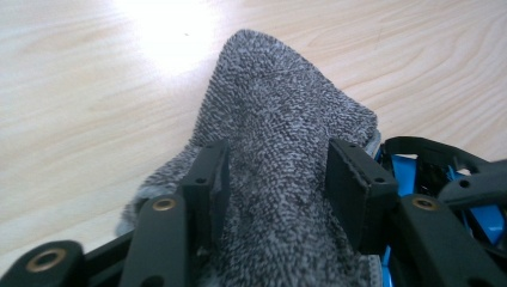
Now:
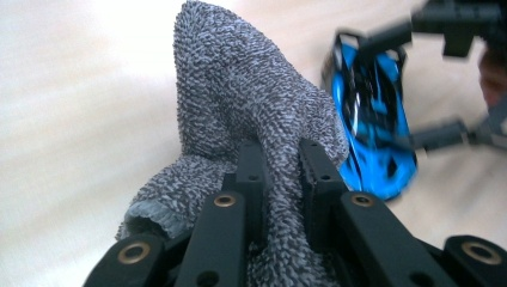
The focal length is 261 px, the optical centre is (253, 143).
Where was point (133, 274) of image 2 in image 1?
on the gripper
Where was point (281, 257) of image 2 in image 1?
moved
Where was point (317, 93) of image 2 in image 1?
moved
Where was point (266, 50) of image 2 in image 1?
moved
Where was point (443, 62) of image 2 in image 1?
out of view
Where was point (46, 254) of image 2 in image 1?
out of view
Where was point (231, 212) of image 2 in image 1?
on the gripper
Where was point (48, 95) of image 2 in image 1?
out of view
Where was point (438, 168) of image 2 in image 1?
out of view
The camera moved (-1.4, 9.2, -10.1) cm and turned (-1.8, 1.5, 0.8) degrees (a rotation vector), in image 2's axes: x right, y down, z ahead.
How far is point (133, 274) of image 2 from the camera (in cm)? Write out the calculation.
Match in image 1: it moves with the camera, so can't triangulate
Depth by eye ≈ 4.9 cm
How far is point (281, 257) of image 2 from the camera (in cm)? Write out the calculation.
Match in image 1: it moved, so can't triangulate
Depth by eye ≈ 7.1 cm
